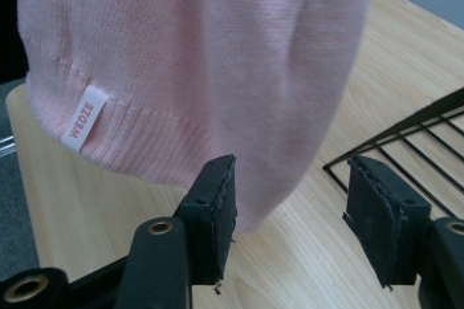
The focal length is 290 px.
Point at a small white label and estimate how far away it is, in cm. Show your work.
Location: (94, 97)
Edge pixels: (75, 113), (94, 123)
Span in pixels = sqrt((94 - 75)**2 + (123 - 113)**2) = 21 px
True span ~ 1.2 cm
Distance from the camera = focal length * true span / span in pixels = 290 * 1.2 / 21 = 16.6 cm
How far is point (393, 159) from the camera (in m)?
0.294
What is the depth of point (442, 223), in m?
0.067
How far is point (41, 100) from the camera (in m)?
0.161
